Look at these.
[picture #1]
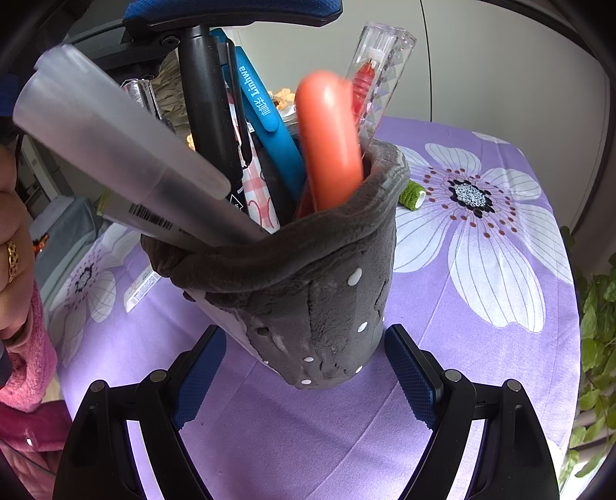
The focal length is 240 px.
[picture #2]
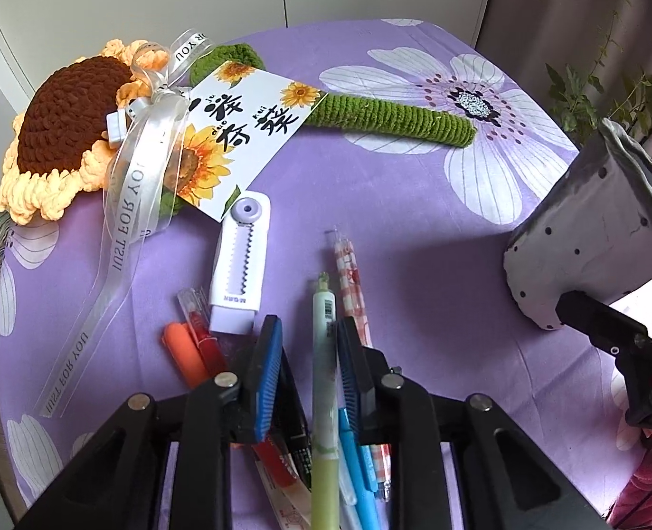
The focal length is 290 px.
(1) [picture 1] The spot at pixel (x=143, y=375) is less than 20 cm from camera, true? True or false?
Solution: true
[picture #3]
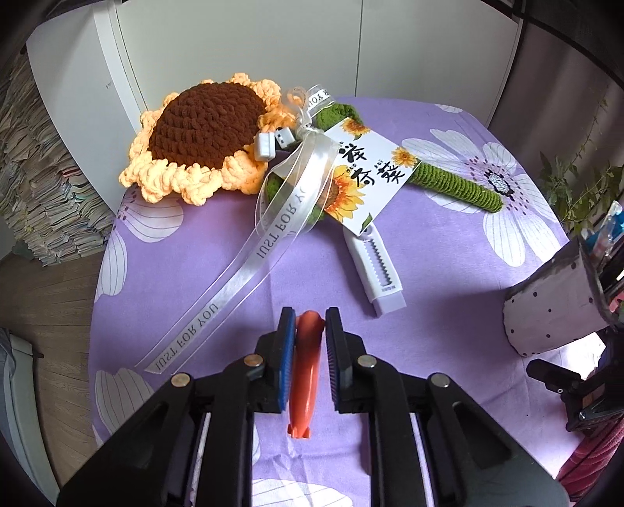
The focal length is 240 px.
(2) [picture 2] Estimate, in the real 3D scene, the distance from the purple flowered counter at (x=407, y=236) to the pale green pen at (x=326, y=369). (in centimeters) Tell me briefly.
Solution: About 8.5 cm, straight-line.
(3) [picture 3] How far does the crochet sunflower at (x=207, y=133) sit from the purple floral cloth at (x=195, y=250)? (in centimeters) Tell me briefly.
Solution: Straight line: 10.3 cm.
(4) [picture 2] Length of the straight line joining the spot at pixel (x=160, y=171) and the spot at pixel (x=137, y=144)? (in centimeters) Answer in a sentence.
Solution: It comes to 2.0 cm.
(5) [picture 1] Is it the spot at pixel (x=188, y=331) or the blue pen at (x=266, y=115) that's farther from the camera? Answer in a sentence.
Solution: I'd go with the spot at pixel (x=188, y=331).
